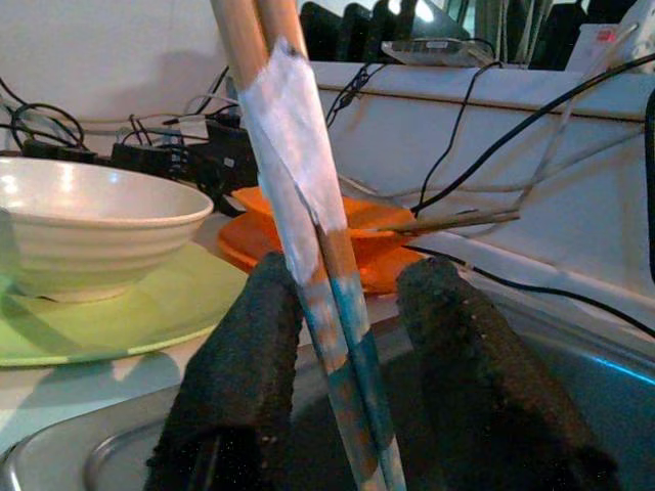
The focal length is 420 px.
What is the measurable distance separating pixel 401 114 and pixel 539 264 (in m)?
0.257

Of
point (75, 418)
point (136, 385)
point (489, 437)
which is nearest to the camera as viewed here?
point (489, 437)

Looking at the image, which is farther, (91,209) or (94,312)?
(91,209)

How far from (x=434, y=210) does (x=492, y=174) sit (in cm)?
8.2

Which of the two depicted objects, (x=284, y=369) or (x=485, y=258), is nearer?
(x=284, y=369)

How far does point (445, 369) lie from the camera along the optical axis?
0.245 feet

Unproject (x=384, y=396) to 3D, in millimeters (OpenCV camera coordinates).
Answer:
(14, 39, 101)

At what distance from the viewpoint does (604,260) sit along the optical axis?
0.408 meters

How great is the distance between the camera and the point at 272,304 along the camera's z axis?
0.271ft

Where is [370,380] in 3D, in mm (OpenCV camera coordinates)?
(10, 33, 96)

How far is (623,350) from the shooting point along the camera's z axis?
0.345 meters

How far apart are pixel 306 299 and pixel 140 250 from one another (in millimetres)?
169

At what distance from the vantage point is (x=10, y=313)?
0.223 m

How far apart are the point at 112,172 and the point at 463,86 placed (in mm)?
390

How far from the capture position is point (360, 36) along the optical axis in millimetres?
679

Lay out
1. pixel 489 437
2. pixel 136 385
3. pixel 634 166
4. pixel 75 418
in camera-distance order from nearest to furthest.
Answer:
pixel 489 437, pixel 75 418, pixel 136 385, pixel 634 166

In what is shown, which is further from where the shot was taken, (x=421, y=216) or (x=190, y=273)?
(x=421, y=216)

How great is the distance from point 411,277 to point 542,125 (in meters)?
0.403

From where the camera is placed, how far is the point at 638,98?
0.365 meters

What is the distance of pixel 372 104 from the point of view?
0.578 meters

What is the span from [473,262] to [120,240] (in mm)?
402

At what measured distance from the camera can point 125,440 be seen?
0.536 feet

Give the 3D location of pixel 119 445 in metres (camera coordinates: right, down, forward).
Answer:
(-0.083, 0.082, 0.161)
